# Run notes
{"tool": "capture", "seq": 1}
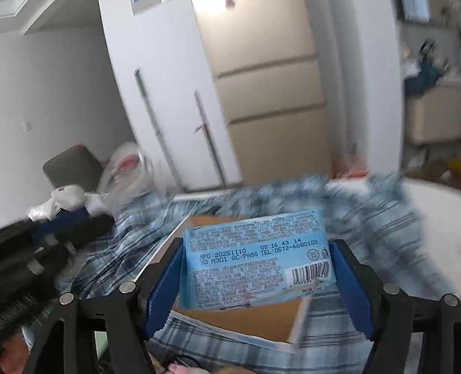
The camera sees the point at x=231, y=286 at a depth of 9.6 centimeters.
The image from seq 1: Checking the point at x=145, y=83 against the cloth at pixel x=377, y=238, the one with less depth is the cloth at pixel x=377, y=238.
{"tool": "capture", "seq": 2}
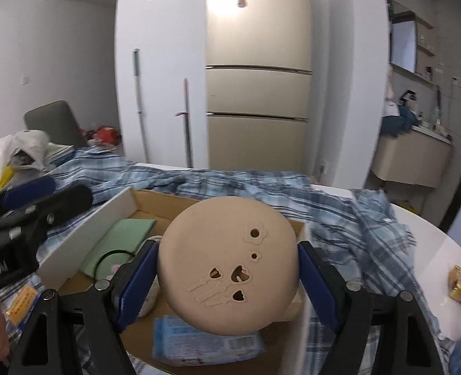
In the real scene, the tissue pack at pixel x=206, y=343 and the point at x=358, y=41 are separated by 131.9 centimeters, point to point.
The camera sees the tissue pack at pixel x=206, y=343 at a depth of 11.8 centimeters.
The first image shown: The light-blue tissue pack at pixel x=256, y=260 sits 9.9 centimeters from the camera.
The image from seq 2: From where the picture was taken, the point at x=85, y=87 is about 216.5 centimeters away.
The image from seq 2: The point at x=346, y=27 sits 81.9 centimeters from the camera.
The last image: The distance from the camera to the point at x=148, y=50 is 129.0 centimeters.
